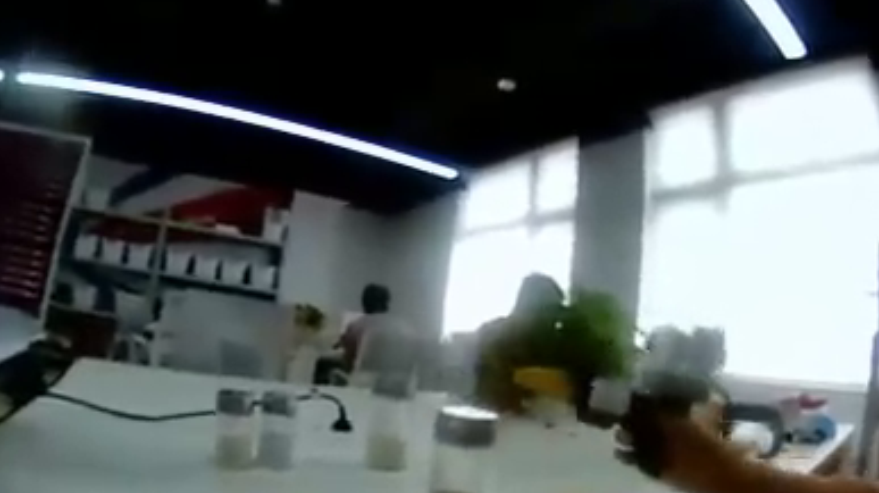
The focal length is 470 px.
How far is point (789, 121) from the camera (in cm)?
206.3
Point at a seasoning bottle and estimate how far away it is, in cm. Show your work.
Position in the image: (464, 428)
Endpoints: (433, 476), (490, 483)
Size in pixels = √((490 - 433)² + (483 - 476)²) = 57 px
Physical size ≈ 4.7 cm
Depth = focal length · physical size / size in pixels = 470 · 4.7 / 57 = 38.8 cm
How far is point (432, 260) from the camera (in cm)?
520.7
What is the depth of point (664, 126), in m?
2.877
